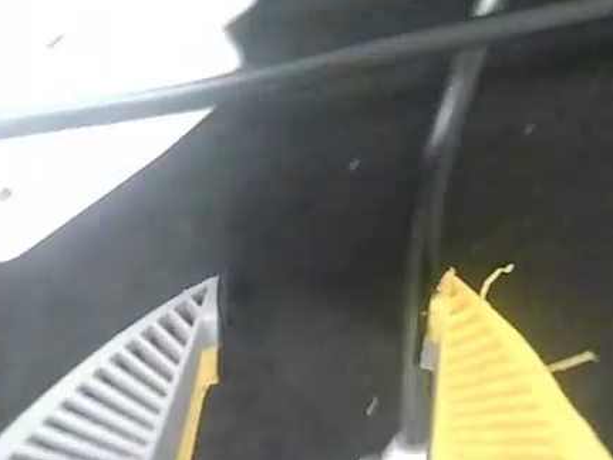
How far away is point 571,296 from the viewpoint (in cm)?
13.7

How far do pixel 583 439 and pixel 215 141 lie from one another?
0.243ft

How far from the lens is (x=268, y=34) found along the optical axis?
0.362ft

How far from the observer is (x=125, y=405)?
9.4 centimetres

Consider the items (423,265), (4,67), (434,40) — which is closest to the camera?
(4,67)

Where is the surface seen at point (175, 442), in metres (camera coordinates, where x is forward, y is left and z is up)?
(0.097, 0.019, -0.031)

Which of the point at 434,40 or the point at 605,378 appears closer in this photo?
the point at 434,40

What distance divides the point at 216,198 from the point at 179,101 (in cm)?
3.5

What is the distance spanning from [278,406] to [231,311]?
26mm

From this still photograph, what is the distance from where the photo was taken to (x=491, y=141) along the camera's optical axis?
122 millimetres

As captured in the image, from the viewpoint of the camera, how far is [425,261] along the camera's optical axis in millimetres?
130

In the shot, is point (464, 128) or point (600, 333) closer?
point (464, 128)

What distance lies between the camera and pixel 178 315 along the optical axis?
0.11 m

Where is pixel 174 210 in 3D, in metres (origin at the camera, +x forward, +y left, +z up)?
(0.121, 0.025, 0.004)

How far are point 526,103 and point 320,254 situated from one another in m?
0.05

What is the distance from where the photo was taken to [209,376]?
114 millimetres

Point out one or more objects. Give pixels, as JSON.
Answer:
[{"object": "black cable", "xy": [433, 201]}]

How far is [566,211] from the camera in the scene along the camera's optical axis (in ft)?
0.42
